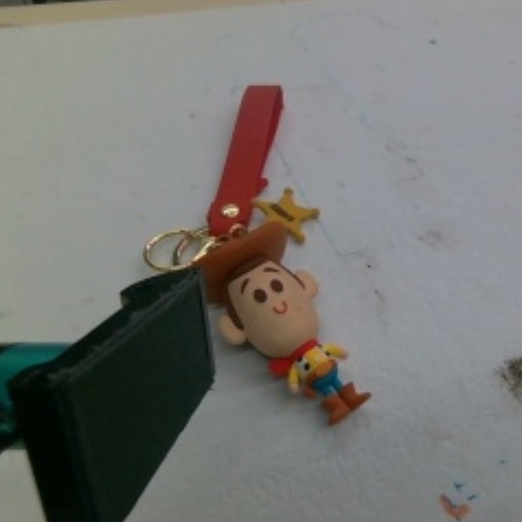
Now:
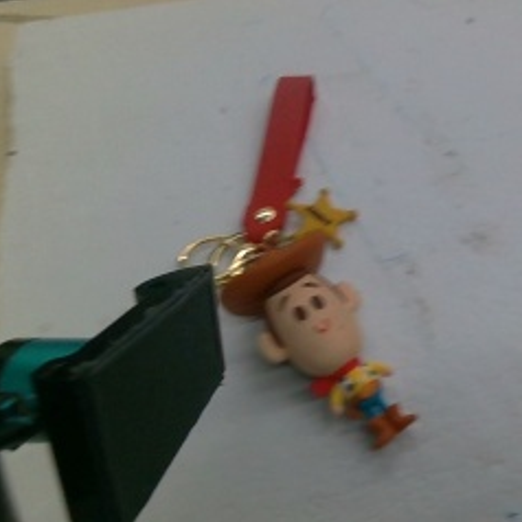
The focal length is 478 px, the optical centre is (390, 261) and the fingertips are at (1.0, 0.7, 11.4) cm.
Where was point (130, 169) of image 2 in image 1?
[97, 168]
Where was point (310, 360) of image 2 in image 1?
[268, 340]
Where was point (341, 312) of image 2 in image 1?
[300, 296]
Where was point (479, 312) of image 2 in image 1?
[432, 302]
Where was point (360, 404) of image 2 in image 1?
[316, 383]
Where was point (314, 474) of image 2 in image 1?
[270, 450]
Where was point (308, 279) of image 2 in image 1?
[269, 265]
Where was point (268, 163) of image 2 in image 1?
[234, 164]
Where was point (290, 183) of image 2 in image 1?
[256, 182]
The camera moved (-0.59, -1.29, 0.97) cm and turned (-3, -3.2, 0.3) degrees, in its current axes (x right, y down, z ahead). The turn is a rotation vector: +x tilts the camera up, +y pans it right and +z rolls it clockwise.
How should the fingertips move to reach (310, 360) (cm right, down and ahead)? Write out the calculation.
In image 1: (268, 340)
Lens distortion: small
With the camera's turn undone = (268, 340) rotated by (3, 3.2, -0.3) degrees = (297, 314)
Disparity in y = 314 - 360 = -46 px
Pixels from centre = 314 - 261 = 53 px
Depth = (focal length * move down - pixels from centre * move ahead) / disparity = (478 * (-1.29) - 53 * 0.97) / (-46) = (-616.62 - 51.41) / (-46) = -668.03 / (-46) = 14.5 cm
Right of the camera = (x - centre x) * depth / focal length = (310 - 390) * 14.5 / 478 = -2.4 cm
Down from the camera = (y - centre y) * depth / focal length = (360 - 261) * 14.5 / 478 = 3.0 cm
Offset = (right, down, depth) - fingertips = (-2.4, 3.0, 14.5) - (1.0, 0.7, 11.4) = (-3.4, 2.3, 3.1) cm
Between the fingers? no
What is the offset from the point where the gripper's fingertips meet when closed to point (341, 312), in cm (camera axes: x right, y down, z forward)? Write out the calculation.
In image 1: (300, 296)
Lens distortion: small
With the camera's turn undone = (300, 296) rotated by (3, 3.2, -0.3) degrees = (328, 271)
Disparity in y = 271 - 312 = -41 px
Pixels from centre = 271 - 261 = 10 px
Depth = (focal length * move down - pixels from centre * move ahead) / disparity = (478 * (-1.29) - 10 * 0.97) / (-41) = (-616.62 - 9.7) / (-41) = -626.32 / (-41) = 15.3 cm
Right of the camera = (x - centre x) * depth / focal length = (341 - 390) * 15.3 / 478 = -1.6 cm
Down from the camera = (y - centre y) * depth / focal length = (312 - 261) * 15.3 / 478 = 1.6 cm
Offset = (right, down, depth) - fingertips = (-1.6, 1.6, 15.3) - (1.0, 0.7, 11.4) = (-2.6, 0.9, 3.9) cm
Between the fingers? no
